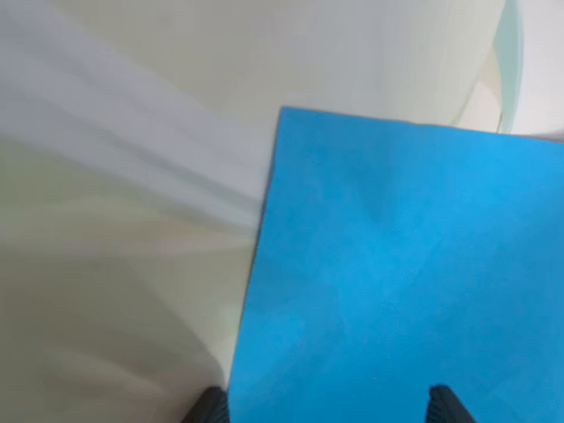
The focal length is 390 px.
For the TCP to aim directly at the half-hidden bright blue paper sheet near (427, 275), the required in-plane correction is 1.1 in to the right and 0.5 in up.
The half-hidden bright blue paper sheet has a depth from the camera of 4.7 in.
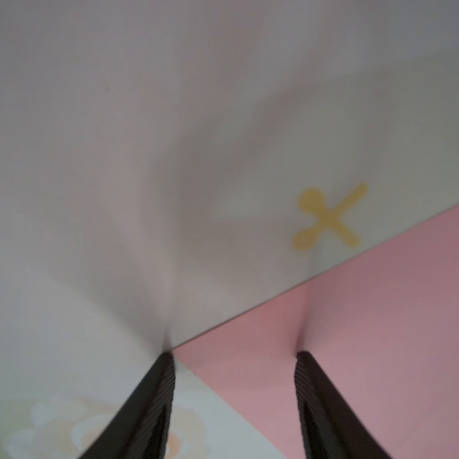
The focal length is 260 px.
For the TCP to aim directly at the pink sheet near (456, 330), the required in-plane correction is 3.2 in to the right and 0.4 in up.
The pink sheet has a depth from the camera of 3.8 in.
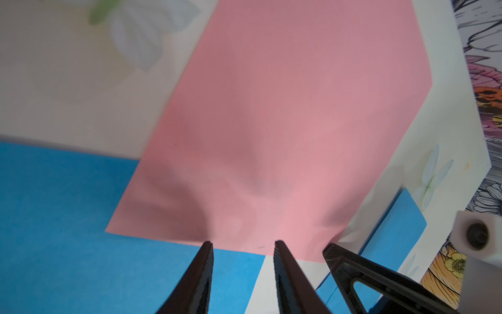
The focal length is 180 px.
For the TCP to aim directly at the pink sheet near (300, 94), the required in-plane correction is 1.2 in to the right and 2.8 in up.
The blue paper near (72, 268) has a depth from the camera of 3.0 in.
